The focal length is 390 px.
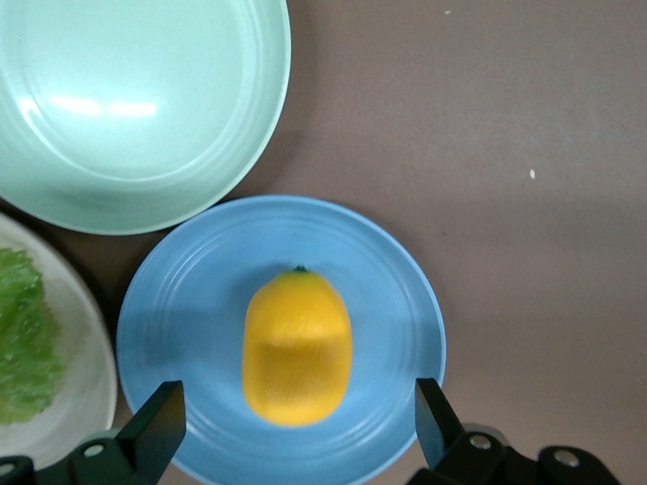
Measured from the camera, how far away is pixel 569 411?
0.878ft

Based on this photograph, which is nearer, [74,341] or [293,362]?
[293,362]

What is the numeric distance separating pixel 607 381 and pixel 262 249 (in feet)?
0.814

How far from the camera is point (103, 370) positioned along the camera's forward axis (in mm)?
230

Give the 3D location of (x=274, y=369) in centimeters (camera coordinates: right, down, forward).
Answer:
(-2.6, 6.2, 19.4)

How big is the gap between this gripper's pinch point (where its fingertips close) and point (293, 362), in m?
0.031

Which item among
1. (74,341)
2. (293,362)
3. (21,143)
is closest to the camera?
(293,362)

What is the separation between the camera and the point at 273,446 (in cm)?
25.8

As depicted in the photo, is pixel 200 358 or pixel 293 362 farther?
pixel 200 358

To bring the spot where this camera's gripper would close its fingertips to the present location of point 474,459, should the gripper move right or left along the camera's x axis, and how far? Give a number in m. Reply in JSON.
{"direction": "right", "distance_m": 0.048}

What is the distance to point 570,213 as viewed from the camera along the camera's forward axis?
24.2 cm

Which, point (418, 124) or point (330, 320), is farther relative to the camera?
point (418, 124)

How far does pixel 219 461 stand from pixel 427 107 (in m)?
0.257

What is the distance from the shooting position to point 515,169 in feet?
0.775

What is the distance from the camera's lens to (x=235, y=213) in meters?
0.216

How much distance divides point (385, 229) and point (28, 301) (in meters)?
0.220

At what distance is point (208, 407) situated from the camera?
9.88 inches

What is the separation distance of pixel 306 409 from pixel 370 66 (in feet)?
0.631

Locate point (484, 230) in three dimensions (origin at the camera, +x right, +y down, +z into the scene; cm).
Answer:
(9.9, -0.8, 24.3)

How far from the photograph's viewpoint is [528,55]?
22.4 cm

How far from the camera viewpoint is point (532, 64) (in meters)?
0.225

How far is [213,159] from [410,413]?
194 millimetres

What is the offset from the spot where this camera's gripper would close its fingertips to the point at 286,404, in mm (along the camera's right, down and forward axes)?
(-9, 22, 34)

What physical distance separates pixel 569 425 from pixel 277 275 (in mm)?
231

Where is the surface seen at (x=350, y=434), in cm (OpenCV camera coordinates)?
(1.6, 12.5, 25.5)

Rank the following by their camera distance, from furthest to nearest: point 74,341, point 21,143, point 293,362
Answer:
point 74,341 → point 21,143 → point 293,362

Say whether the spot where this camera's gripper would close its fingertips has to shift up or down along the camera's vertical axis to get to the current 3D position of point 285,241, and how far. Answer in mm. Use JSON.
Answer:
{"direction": "up", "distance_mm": 61}
